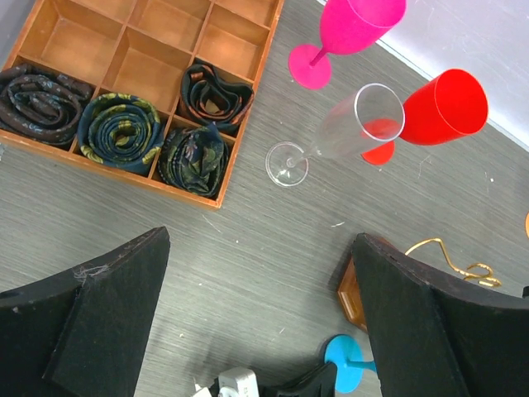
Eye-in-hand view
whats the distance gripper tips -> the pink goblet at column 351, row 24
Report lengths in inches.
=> 12.4 in
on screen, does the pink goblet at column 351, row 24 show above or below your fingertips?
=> above
